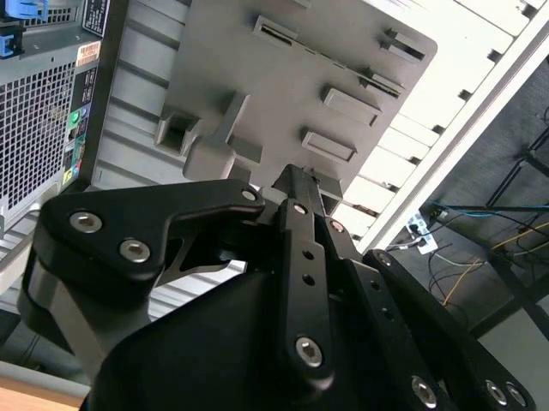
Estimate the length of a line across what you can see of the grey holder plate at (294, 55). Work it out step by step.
Real size ~ 21.7 cm
Opposite edges: (186, 23), (382, 134)
Apparent size = sqrt((382 - 186)**2 + (134 - 23)**2) = 225 px
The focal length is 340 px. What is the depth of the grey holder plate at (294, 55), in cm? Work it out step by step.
Depth = focal length * real size / apparent size = 340 * 21.7 / 225 = 32.8 cm
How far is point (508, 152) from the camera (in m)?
1.234
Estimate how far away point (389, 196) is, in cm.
39.9
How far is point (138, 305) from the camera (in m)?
0.074
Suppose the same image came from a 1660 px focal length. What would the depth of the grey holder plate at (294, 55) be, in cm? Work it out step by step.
Depth = focal length * real size / apparent size = 1660 * 21.7 / 225 = 160.1 cm
